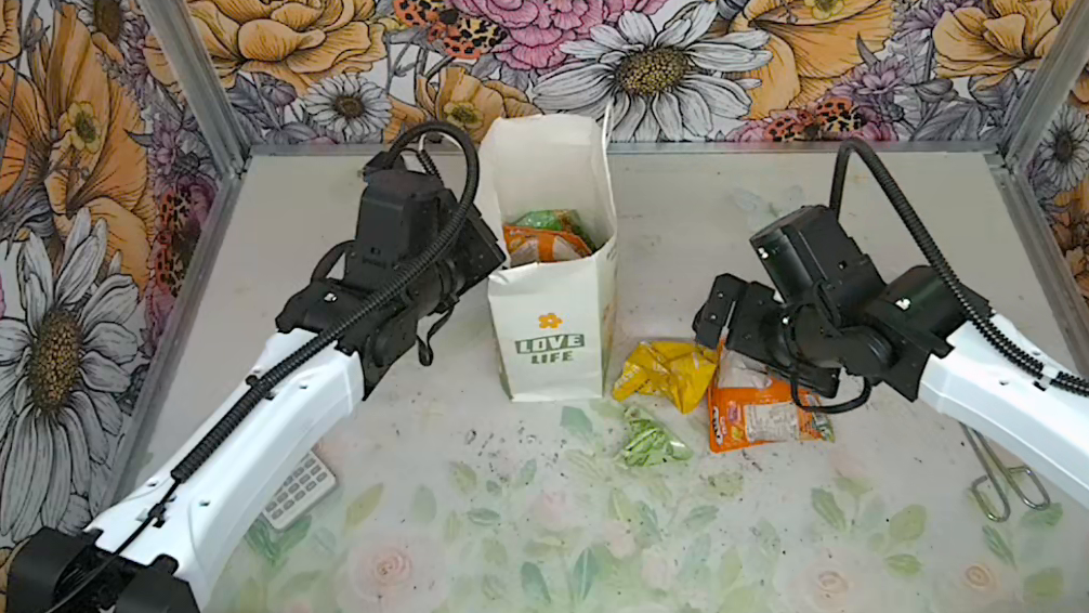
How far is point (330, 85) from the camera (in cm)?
118.8
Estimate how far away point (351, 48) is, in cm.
113.5
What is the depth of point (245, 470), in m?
0.48
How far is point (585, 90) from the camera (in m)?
1.20
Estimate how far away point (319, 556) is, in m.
0.86
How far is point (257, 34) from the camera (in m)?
1.12
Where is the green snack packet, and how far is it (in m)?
(564, 220), 0.983 m
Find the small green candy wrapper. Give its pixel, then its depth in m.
(647, 442), 0.895 m
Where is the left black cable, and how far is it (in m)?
(474, 200), 0.625 m
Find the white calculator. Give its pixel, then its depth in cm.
(312, 479), 89.6 cm
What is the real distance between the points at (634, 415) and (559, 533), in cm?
15.4
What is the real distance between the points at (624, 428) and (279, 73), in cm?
70.0
